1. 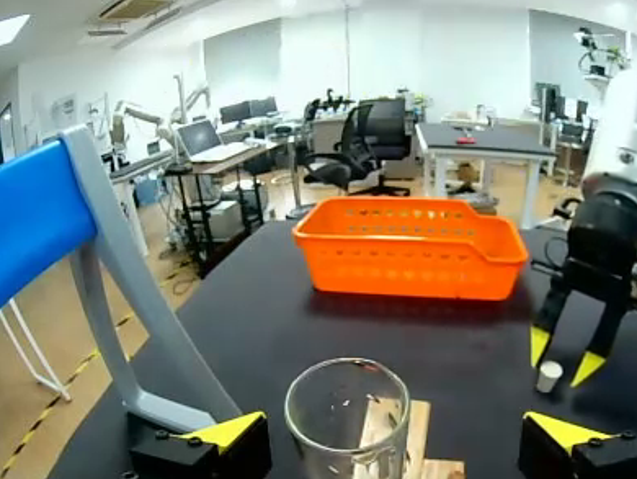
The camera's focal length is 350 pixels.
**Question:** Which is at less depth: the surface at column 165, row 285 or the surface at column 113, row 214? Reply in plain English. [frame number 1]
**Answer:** Depth-wise, of the surface at column 165, row 285 and the surface at column 113, row 214, the nearer is the surface at column 113, row 214.

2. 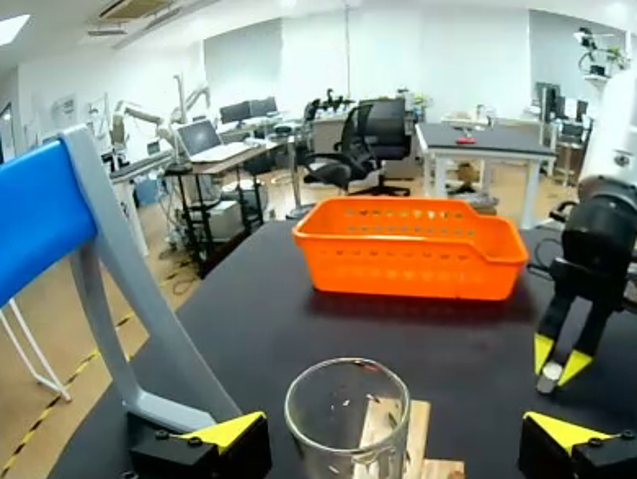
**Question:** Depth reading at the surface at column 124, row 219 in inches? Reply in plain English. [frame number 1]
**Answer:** The camera is separated from the surface at column 124, row 219 by 7.9 inches.

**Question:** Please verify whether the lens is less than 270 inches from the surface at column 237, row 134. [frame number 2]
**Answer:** yes

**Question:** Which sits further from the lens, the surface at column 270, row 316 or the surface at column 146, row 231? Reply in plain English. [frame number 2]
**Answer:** When the surface at column 146, row 231 and the surface at column 270, row 316 are compared by camera distance, the farther is the surface at column 146, row 231.

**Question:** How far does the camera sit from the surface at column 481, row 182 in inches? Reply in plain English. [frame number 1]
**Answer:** The depth of the surface at column 481, row 182 is 123.8 inches.

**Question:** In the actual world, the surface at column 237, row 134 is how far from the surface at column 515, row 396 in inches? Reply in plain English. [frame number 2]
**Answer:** Straight-line distance, the surface at column 237, row 134 to the surface at column 515, row 396: 215.2 inches.

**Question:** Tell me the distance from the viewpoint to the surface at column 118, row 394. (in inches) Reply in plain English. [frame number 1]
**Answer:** The surface at column 118, row 394 has a depth from the camera of 13.0 inches.

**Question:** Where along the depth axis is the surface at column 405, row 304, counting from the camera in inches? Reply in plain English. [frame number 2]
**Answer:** Along the camera's viewing axis, the surface at column 405, row 304 is 16.4 inches out.

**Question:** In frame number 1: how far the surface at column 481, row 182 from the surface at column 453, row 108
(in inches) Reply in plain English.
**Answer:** The estimated distance from the surface at column 453, row 108 to the surface at column 481, row 182 is 76.6 inches.

